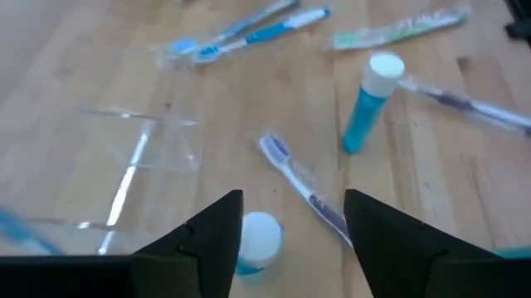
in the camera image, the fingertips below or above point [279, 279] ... above
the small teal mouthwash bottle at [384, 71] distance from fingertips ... 4.4 in
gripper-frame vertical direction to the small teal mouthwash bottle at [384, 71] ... up
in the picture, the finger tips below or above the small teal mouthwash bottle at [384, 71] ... below
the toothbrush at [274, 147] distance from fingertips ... 4.8 in
